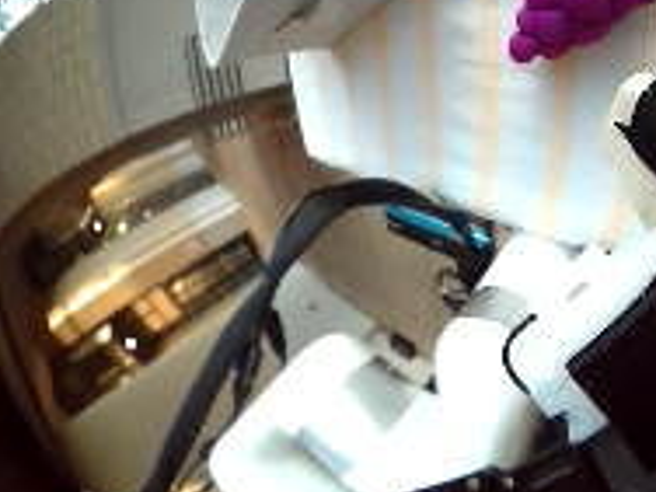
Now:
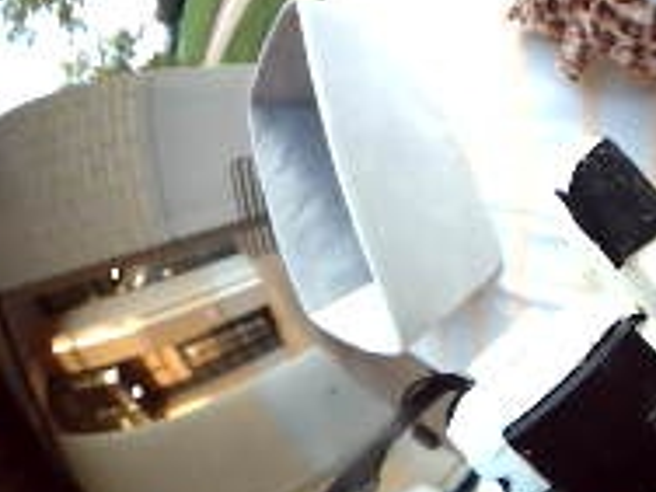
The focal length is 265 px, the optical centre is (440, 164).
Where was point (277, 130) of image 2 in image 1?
out of view
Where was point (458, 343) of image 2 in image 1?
[406, 118]
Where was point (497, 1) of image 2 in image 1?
out of view
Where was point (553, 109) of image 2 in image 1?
out of view
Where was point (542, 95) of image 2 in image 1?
out of view
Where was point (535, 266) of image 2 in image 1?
out of view
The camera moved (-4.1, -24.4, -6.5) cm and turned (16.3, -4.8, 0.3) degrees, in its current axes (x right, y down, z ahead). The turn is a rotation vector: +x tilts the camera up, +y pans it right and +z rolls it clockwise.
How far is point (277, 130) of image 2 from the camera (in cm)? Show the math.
Match in image 1: out of view, so can't triangulate
Depth ≈ 36.6 cm
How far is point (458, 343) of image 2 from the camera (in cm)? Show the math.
Match in image 1: (406, 118)
Lens distortion: too large to triangulate
Depth ≈ 36.1 cm
